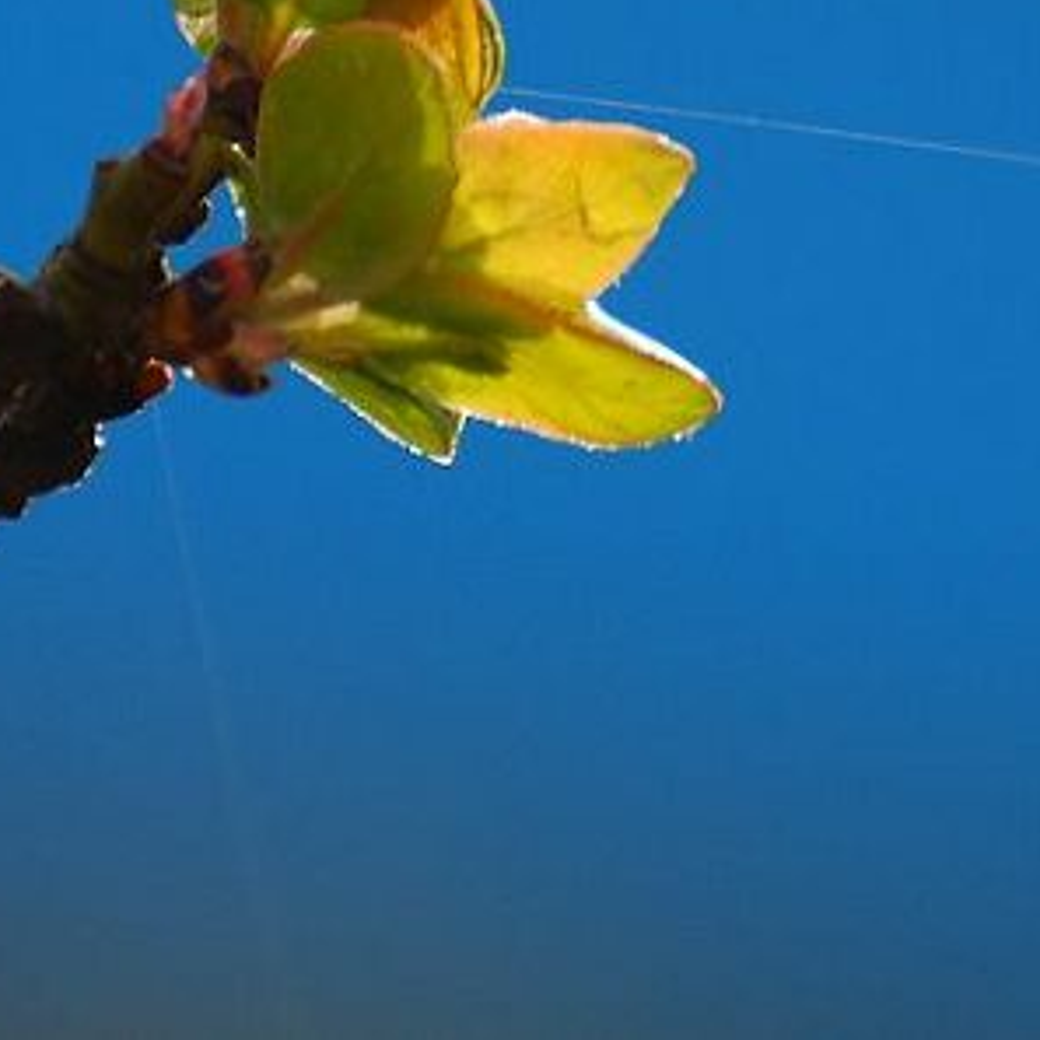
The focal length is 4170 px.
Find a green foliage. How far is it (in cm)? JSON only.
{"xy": [404, 127], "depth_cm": 23.2}
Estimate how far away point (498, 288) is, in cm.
24.0
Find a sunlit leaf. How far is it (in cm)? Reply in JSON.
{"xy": [520, 362], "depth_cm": 24.5}
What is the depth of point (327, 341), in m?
0.244
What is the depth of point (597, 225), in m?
0.238
